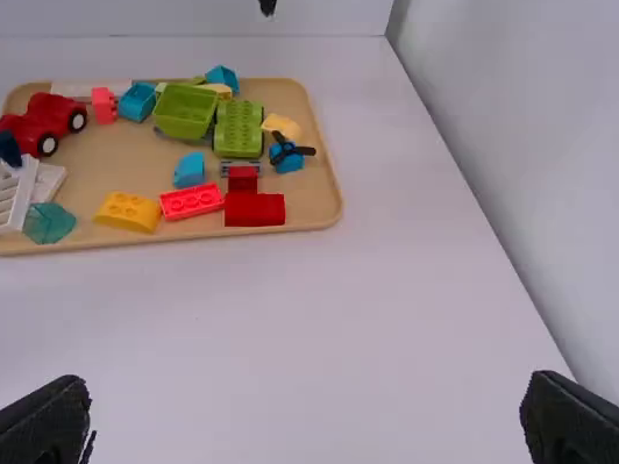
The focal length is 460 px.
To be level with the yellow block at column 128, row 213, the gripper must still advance 35.0 cm.
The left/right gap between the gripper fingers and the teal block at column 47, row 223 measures 25.7 cm to the left.
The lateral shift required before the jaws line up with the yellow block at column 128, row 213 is 18.2 cm to the left.
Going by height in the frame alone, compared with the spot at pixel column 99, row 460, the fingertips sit higher.
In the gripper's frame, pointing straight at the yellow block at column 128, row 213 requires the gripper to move down.
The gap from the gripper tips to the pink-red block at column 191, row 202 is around 42.0 cm.
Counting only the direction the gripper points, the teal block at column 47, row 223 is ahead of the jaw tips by 33.3 cm.
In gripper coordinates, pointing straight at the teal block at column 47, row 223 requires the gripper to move down.
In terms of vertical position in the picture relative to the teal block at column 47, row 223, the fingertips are further down.
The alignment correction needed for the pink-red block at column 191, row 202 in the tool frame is 12.6 cm to the left and 11.3 cm down.
